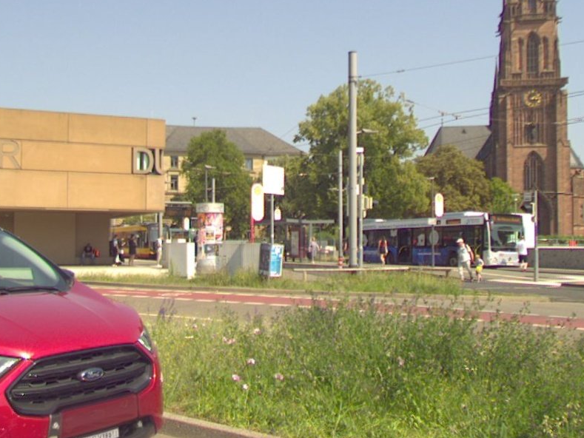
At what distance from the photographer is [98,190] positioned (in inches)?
1426

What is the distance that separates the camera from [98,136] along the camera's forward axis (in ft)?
119

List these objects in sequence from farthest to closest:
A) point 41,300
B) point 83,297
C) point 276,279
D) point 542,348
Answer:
point 276,279, point 542,348, point 83,297, point 41,300

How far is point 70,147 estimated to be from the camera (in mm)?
35676

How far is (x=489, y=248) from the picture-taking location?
125 feet

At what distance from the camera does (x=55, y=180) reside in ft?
116

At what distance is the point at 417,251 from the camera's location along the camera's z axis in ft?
142

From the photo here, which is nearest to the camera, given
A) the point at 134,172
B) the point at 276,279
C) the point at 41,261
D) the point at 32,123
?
the point at 41,261

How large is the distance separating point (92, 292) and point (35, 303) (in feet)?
1.66

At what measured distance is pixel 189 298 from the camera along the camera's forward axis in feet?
60.8

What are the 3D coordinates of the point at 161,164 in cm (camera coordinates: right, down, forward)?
(-686, -274, 3810)

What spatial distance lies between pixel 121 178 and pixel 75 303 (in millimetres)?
33568

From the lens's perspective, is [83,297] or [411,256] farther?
[411,256]

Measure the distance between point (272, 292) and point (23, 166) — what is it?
1991 centimetres

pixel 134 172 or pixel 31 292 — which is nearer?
pixel 31 292

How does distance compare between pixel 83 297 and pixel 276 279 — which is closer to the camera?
pixel 83 297

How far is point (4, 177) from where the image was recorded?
34113 millimetres

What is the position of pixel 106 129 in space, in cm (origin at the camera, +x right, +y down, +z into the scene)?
(-938, -438, 3656)

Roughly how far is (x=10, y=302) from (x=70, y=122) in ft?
110

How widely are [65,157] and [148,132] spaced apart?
4489 mm

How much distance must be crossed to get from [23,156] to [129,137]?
5449 mm

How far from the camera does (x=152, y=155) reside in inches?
1490

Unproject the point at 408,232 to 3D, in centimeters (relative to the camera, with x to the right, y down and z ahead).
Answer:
(722, 85, 4793)
